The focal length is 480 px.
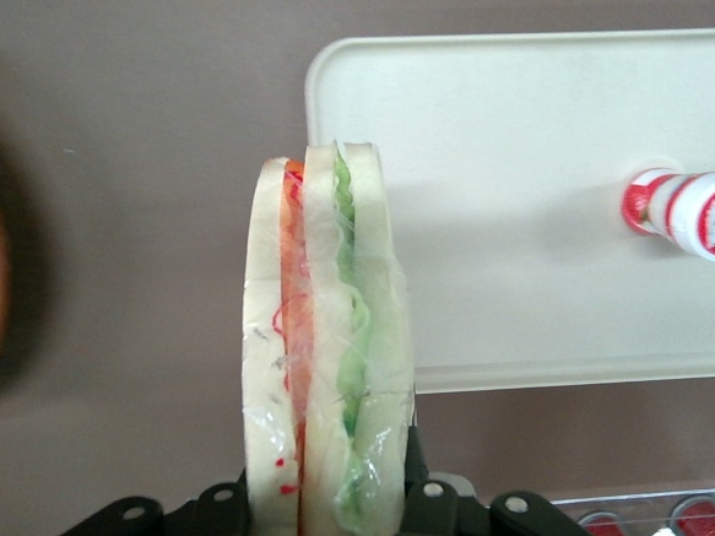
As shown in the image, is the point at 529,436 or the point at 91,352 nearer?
the point at 91,352

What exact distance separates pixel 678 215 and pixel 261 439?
0.290 meters

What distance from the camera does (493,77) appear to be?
0.328m

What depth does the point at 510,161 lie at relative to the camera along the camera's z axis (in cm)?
34.3

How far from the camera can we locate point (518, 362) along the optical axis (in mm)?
386

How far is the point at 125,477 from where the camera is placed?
416 mm

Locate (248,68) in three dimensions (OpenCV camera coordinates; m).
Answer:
(-0.074, -0.136, 0.328)

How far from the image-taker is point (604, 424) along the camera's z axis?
1.336 ft

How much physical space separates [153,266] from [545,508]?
331mm

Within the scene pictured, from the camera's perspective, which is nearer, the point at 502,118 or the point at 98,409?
the point at 502,118

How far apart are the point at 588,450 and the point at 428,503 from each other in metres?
0.377

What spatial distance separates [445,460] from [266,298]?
35.2 centimetres

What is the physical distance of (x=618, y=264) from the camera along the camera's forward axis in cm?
36.4

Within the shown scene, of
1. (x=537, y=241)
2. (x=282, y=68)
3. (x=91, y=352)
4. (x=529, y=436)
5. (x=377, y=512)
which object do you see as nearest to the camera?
(x=377, y=512)

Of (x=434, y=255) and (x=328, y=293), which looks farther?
(x=434, y=255)

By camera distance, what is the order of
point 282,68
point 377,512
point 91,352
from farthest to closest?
point 91,352 > point 282,68 > point 377,512

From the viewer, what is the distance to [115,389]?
39.2 centimetres

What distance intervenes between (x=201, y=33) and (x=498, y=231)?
0.818 ft

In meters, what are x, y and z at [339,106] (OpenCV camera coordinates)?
(-0.013, -0.112, 0.332)

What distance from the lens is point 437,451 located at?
16.28 inches

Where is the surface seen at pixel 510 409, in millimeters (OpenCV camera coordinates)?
(132, 121, 402)

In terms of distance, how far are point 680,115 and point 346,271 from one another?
0.334 m

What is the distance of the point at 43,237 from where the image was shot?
0.356 metres
